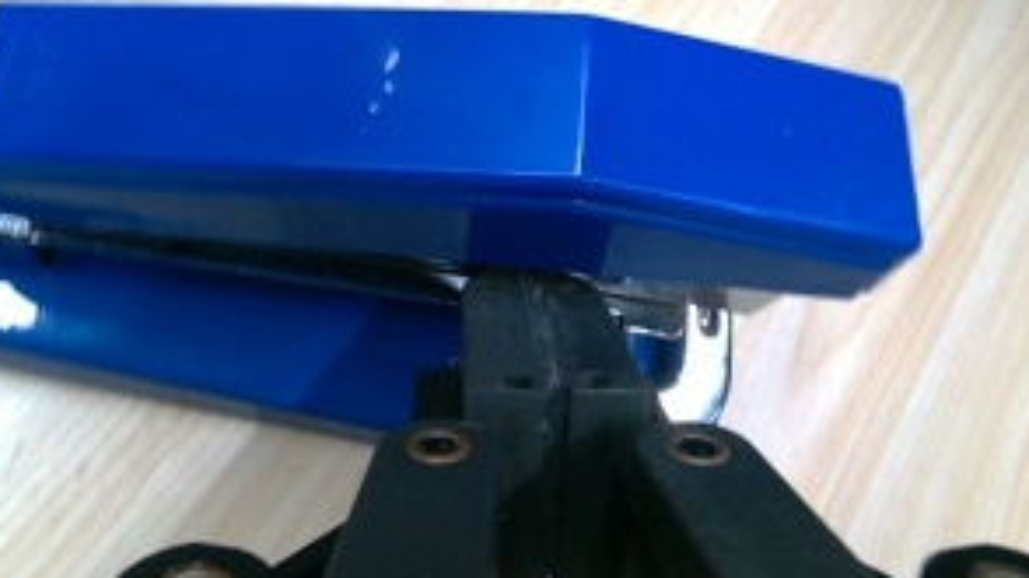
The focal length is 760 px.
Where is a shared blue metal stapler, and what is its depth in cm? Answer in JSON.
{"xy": [190, 197], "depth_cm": 10.0}
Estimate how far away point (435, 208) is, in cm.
9.8
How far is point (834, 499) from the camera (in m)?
0.140
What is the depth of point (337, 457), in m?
0.113
